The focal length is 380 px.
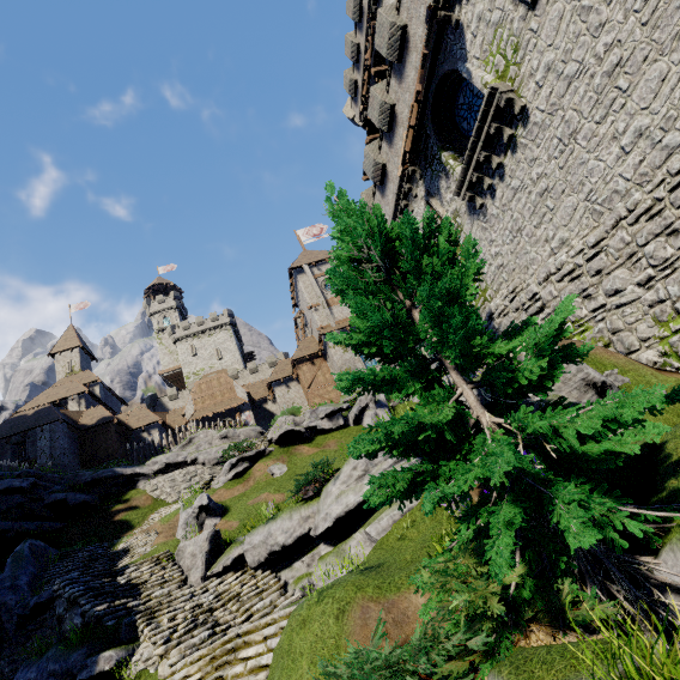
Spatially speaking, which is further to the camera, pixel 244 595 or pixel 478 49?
pixel 478 49

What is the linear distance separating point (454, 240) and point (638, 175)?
23.3ft

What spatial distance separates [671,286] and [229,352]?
204 ft

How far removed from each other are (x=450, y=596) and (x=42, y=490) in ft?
89.9

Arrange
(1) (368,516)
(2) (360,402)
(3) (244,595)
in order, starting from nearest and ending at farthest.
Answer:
1. (1) (368,516)
2. (3) (244,595)
3. (2) (360,402)

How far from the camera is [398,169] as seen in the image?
2031 centimetres

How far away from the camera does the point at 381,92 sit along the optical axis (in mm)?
19108

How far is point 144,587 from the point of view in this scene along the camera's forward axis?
1325 cm

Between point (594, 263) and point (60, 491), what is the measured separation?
29.9 meters

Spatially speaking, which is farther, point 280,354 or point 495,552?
point 280,354

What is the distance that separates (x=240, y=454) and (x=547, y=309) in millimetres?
18099

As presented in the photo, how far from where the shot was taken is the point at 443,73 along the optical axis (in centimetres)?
1557

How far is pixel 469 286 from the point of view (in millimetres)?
6034

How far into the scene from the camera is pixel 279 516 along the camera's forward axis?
1261 centimetres

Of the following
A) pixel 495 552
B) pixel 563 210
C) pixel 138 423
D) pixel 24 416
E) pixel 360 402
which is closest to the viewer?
pixel 495 552

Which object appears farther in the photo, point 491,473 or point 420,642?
point 420,642

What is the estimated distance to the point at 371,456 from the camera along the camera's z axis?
546cm

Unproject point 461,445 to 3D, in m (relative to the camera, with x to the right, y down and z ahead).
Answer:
(1.69, 1.50, 5.37)

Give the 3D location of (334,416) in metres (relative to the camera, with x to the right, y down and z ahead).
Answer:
(-0.40, 4.93, 24.38)

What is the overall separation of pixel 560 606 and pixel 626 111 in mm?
11383

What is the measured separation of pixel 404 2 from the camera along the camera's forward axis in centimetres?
1598

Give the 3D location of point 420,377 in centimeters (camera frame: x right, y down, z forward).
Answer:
(126, 61, 605)

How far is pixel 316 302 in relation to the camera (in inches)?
1549
